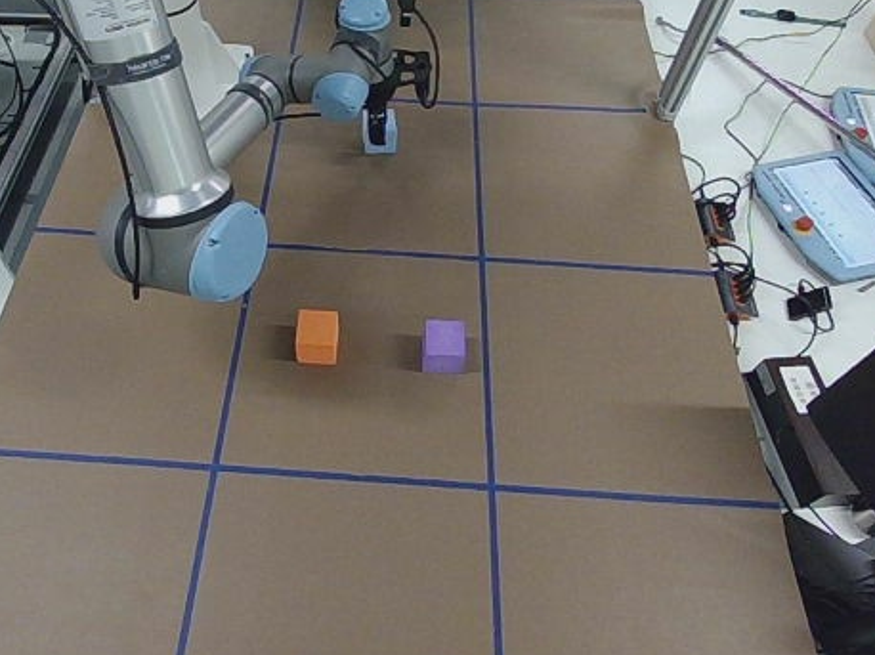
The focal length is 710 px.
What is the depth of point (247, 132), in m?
1.028
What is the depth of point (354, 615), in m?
0.909
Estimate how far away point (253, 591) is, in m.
0.925
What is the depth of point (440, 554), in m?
0.951
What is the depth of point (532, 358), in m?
1.121
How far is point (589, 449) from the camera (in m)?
1.034
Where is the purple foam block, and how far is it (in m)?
(446, 338), 1.071 m
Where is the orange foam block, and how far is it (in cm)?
(318, 333), 107.1 cm
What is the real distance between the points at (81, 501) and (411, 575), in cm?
46.8
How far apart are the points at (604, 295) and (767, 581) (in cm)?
46.6
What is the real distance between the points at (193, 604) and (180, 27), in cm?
96.6
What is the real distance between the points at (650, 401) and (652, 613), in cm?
30.3
